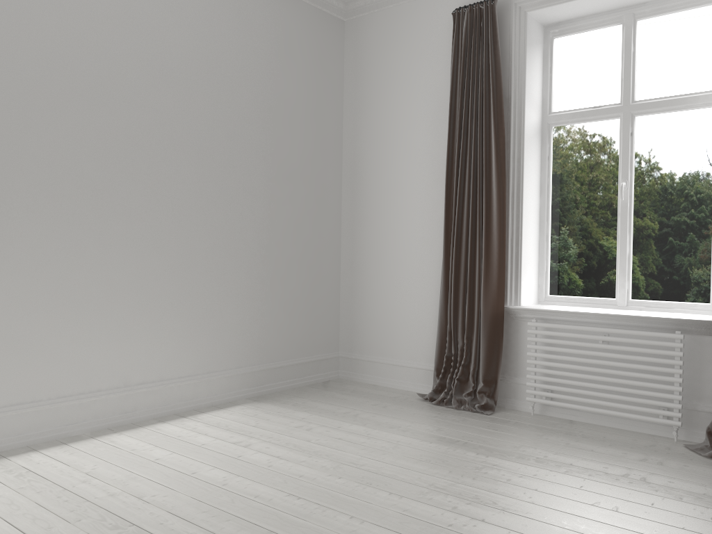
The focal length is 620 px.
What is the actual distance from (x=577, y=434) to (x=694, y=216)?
1500mm

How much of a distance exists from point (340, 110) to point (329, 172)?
526 mm

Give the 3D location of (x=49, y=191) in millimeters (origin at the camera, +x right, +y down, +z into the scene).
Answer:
(-1589, -390, 3191)

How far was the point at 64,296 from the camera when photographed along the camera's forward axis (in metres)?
3.26

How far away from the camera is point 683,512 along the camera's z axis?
95.3 inches

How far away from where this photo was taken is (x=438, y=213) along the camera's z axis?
4432 millimetres

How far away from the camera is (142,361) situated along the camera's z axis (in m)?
3.64

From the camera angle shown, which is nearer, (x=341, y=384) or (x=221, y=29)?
(x=221, y=29)

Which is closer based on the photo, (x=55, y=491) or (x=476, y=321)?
(x=55, y=491)

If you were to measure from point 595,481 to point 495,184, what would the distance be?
196cm

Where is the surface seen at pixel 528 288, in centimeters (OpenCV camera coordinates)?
(116, 14, 416)

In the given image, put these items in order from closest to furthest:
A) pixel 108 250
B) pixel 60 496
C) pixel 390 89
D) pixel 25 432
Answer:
pixel 60 496, pixel 25 432, pixel 108 250, pixel 390 89

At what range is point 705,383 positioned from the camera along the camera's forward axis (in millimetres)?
3369

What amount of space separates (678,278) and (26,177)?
3732mm

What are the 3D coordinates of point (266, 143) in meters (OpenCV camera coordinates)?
(-0.63, -0.87, 4.36)

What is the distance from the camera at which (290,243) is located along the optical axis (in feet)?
15.0

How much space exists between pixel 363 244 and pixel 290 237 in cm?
63

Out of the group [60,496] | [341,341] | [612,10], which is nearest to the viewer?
[60,496]

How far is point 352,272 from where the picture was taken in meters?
4.93

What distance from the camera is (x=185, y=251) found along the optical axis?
385 cm

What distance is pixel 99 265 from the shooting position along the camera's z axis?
11.2 feet

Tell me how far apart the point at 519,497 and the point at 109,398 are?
2269 millimetres

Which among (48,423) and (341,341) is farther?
(341,341)
